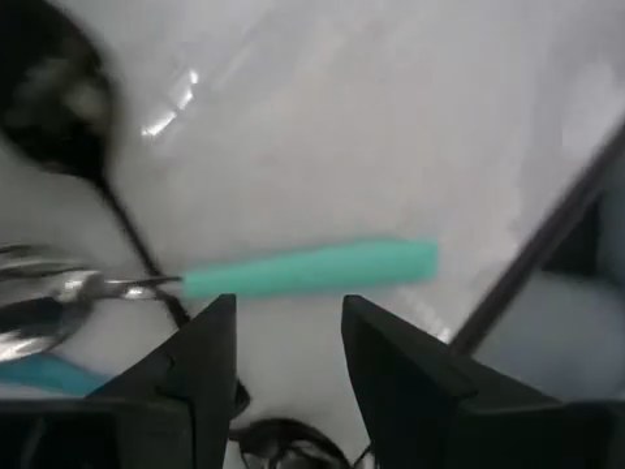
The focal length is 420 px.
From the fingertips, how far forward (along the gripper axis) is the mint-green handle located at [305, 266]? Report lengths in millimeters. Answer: About 66 mm.
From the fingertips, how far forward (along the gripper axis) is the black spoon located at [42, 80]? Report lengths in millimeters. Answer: About 35 mm.
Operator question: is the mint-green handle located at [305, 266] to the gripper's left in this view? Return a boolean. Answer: false
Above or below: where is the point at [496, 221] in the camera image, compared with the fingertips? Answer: In the camera image, the point at [496, 221] is above the fingertips.
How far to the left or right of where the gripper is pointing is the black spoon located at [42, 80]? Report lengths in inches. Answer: That's 2.8 in to the left.
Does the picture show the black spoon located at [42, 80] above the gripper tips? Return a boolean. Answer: True.
